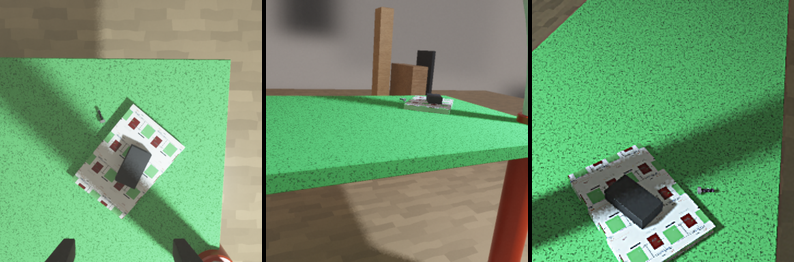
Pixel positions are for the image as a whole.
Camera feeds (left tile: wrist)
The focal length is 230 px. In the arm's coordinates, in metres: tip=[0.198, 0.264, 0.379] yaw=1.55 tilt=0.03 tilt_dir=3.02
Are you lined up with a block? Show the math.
Block: at (133, 166)
Spot straight below the gripper: (124, 146)
Gap right in the picture ~ 0.018 m
Gap up in the picture ~ -0.034 m
Picture right, in the arm's axes = (cos(yaw), sin(yaw)) = (cos(1.55), sin(1.55)) = (0.021, 1.000)
Picture up, in the arm's axes = (-sin(yaw), cos(yaw)) = (-1.000, 0.021)
Move = gap right * picture right + gap up * picture up = 0.018 * (0.021, 1.000) + (-0.034) * (-1.000, 0.021) = (0.034, 0.017) m
Goal = tip + move = (0.198, 0.264) + (0.034, 0.017) = (0.232, 0.281) m
Length of the move = sqrt(0.034**2 + 0.017**2) = 0.038 m
Lined up (within 0.02 m)? 0.038 >= 0.02, so no
